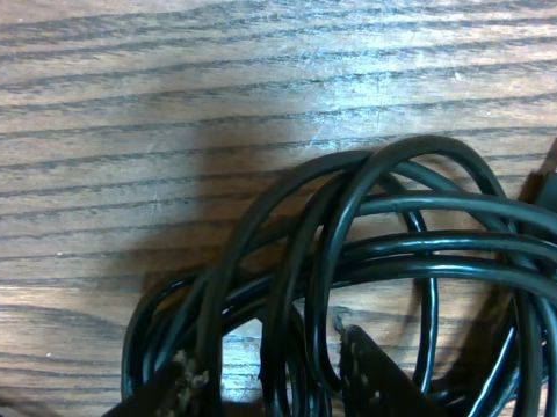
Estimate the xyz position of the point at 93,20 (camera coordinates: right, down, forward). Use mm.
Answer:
(-47, -48, 97)

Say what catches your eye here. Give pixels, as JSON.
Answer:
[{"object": "cables", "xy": [426, 231]}]

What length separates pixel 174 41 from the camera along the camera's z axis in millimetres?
99

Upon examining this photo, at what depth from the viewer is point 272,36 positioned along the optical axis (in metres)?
0.100

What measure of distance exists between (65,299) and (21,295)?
12 millimetres

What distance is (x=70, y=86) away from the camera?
9.9 centimetres

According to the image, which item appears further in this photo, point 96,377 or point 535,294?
point 96,377

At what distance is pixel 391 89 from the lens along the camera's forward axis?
104 millimetres

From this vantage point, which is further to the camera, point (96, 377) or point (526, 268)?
point (96, 377)

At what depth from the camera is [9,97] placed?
0.325 ft

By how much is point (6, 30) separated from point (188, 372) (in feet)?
0.315

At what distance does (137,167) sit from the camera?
104 millimetres

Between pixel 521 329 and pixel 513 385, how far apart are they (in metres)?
0.019

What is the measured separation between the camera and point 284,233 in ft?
0.330

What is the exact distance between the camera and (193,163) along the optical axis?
4.10 inches

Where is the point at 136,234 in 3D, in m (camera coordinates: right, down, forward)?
(-0.040, 0.007, 0.107)

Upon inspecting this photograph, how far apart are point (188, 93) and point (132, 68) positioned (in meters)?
0.015
